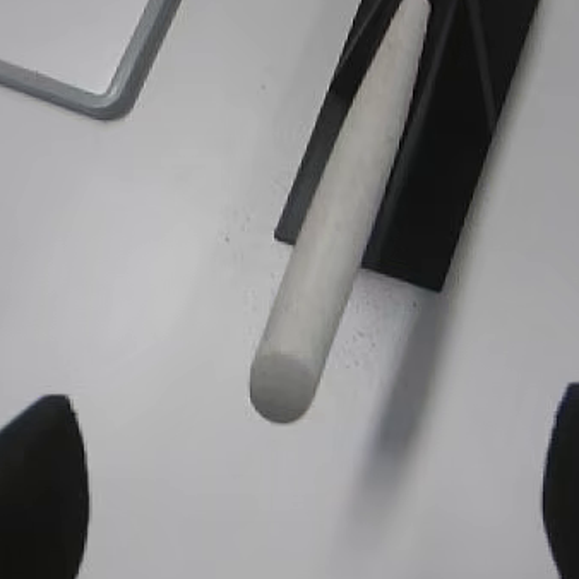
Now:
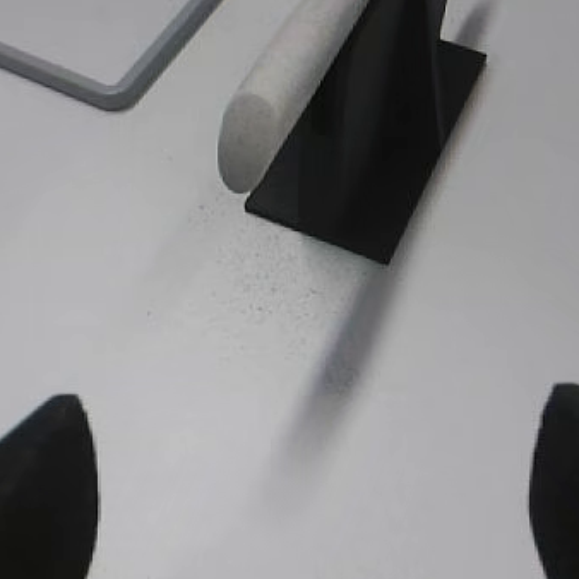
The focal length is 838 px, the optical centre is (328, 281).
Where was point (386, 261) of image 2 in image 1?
[438, 286]
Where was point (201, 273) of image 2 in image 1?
[239, 324]
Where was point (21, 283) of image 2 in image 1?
[55, 359]
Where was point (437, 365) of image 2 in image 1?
[500, 409]
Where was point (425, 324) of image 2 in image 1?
[484, 360]
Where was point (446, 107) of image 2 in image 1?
[492, 66]
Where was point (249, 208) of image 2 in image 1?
[280, 236]
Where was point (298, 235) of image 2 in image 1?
hidden
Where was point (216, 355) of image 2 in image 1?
[269, 422]
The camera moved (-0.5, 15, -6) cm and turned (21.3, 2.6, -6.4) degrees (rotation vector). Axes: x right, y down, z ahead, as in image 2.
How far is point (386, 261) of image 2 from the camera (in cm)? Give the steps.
In image 1: (438, 286)
Lens distortion: small
Corrected for the turn = (438, 286) rotated by (-21.3, -2.6, 6.4) degrees = (386, 623)
Parallax in y = 623 − 261 = 362 px
Pixels from centre = 623 − 281 = 342 px
Depth = (focal length × move down − pixels from centre × move ahead) / parallax = (838 × 15 − 342 × (-6)) / 362 = (12570 − (-2052)) / 362 = 14622 / 362 = 40.4 cm
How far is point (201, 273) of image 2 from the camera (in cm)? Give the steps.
In image 1: (239, 324)
Lens distortion: small
Corrected for the turn = (239, 324) rotated by (-21.3, -2.6, 6.4) degrees = (166, 645)
Parallax in y = 645 − 273 = 372 px
Pixels from centre = 645 − 281 = 364 px
Depth = (focal length × move down − pixels from centre × move ahead) / parallax = (838 × 15 − 364 × (-6)) / 372 = (12570 − (-2184)) / 372 = 14754 / 372 = 39.7 cm
